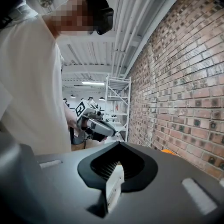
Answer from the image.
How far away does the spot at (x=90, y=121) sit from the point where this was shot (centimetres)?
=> 22.2 centimetres
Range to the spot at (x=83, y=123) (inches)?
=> 9.1 inches
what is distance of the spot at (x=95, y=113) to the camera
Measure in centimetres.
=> 26.7 centimetres
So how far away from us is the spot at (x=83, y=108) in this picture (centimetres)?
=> 24.6 centimetres
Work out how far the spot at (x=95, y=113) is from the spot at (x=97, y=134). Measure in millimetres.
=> 81 millimetres
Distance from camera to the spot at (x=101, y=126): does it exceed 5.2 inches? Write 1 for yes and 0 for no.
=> 1
